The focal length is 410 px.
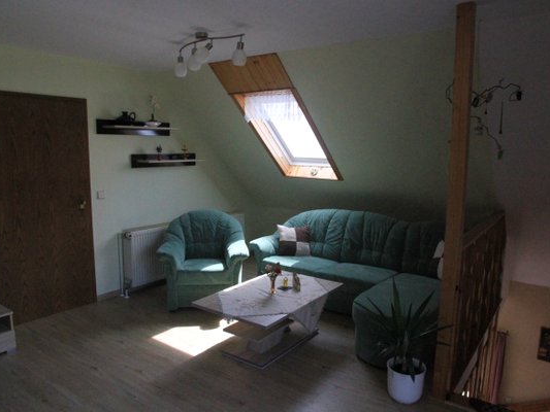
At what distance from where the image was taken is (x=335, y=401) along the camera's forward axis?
268cm

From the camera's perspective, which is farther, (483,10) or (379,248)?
(379,248)

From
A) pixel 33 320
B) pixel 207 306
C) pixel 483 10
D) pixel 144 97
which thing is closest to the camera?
pixel 483 10

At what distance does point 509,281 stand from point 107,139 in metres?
4.49

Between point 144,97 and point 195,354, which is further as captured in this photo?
point 144,97

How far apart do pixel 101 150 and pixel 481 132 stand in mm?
3525

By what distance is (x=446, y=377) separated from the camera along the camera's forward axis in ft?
8.65

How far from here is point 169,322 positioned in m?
3.83

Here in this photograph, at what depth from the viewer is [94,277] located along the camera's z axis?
4.26 metres

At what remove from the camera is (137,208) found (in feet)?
15.1

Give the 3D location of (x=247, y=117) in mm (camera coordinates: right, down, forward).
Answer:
(-301, -956, 4426)

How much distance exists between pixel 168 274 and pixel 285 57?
7.63ft

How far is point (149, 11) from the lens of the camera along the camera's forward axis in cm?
246

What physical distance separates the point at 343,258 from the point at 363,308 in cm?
147

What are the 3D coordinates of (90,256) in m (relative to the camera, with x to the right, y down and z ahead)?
(-1.88, 0.52, 4.20)

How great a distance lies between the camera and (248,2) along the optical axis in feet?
7.46

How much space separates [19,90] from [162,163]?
1.54 metres

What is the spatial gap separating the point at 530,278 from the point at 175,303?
366 centimetres

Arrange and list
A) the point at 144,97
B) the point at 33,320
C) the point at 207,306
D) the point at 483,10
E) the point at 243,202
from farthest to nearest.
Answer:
the point at 243,202 > the point at 144,97 > the point at 33,320 > the point at 207,306 > the point at 483,10

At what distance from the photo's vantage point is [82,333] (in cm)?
361

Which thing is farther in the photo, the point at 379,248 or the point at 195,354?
the point at 379,248

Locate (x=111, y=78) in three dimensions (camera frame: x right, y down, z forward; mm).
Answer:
(-1665, -1303, 4205)

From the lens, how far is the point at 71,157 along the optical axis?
395cm
